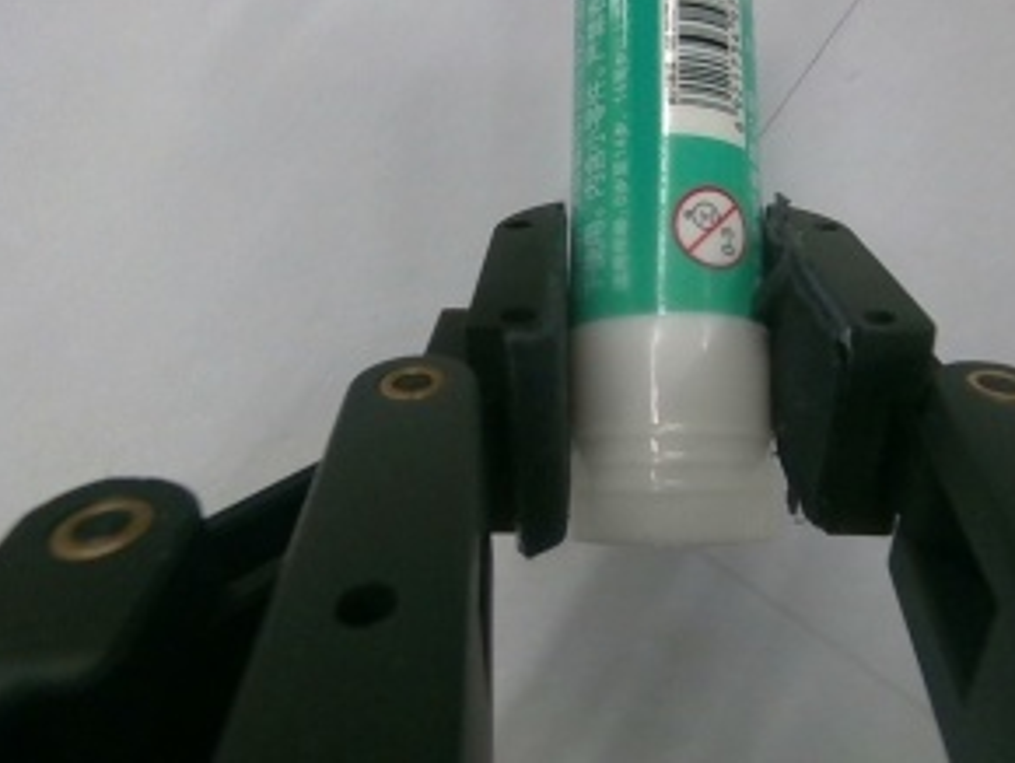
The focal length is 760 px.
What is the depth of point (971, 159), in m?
0.148
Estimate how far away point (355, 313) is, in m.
0.147
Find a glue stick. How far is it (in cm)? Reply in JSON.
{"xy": [663, 134], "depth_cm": 8.5}
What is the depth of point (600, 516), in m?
0.080
